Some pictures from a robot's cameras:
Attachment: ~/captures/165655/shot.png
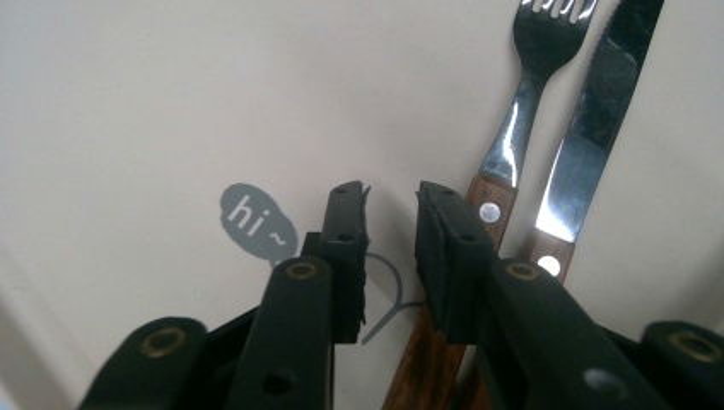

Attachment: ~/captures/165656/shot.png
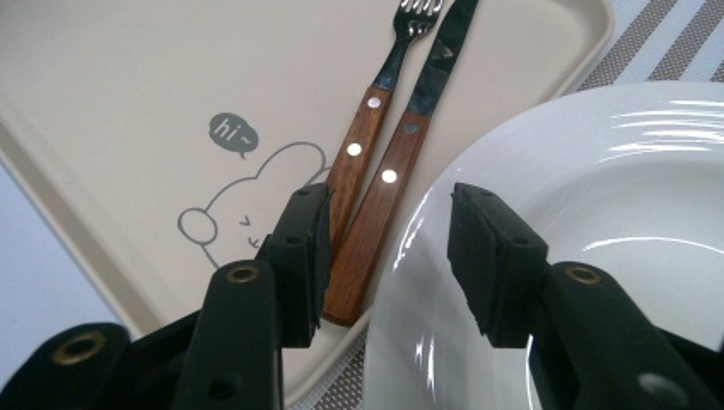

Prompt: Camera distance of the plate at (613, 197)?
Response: Around 136 mm.

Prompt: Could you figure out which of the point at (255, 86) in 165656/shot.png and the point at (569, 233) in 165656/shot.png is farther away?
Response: The point at (255, 86) in 165656/shot.png is more distant.

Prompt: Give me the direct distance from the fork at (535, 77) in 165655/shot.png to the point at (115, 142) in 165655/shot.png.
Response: That's roughly 147 mm.

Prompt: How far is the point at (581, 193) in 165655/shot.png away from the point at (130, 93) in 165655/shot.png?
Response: Somewhere around 157 mm.

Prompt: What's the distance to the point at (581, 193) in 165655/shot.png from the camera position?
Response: Its depth is about 110 mm.

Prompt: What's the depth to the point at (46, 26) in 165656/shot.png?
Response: 239 mm from the camera.

